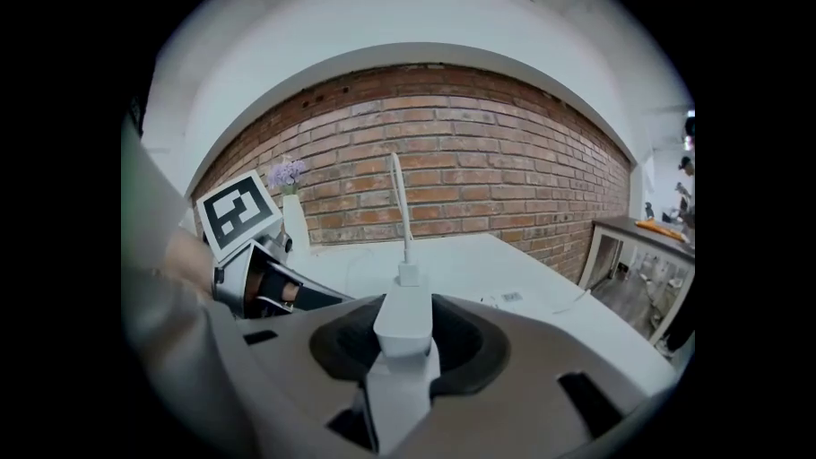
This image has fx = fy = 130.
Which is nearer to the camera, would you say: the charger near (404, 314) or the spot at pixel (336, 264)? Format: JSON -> {"value": "charger near (404, 314)"}
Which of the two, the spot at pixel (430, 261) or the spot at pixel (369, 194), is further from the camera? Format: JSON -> {"value": "spot at pixel (369, 194)"}
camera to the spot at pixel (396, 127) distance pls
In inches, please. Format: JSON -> {"value_in": 16.2}
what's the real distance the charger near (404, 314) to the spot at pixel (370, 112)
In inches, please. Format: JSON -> {"value_in": 23.4}
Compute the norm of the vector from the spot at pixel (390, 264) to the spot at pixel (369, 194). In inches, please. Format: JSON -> {"value_in": 10.7}
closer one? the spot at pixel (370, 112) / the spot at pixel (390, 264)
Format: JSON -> {"value": "spot at pixel (390, 264)"}
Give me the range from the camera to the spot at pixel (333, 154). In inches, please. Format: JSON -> {"value_in": 17.0}
